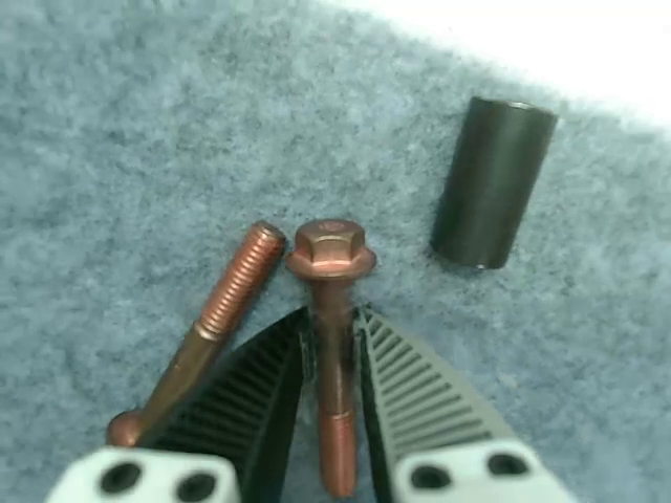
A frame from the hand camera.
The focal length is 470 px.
> Is it more than 300 millimetres from the camera to the surface at x=586, y=213? Yes or no?
no
> Estimate how far from the lens the surface at x=607, y=44 is. Answer in mm.
103 millimetres
> Can you tell how far the surface at x=192, y=105 is from the camera in mm?
106 millimetres
> Report the depth value at the surface at x=244, y=87. Answer in mm.
105 millimetres
> How far apart, point to point, are the surface at x=580, y=377 and the surface at x=192, y=105 in mm?
121 millimetres
> How far off is the surface at x=580, y=377 from whoever took this picture in mm?
129 millimetres
> Calculate the distance from the surface at x=607, y=44 to the surface at x=244, y=87. Answer in mm.
80 millimetres
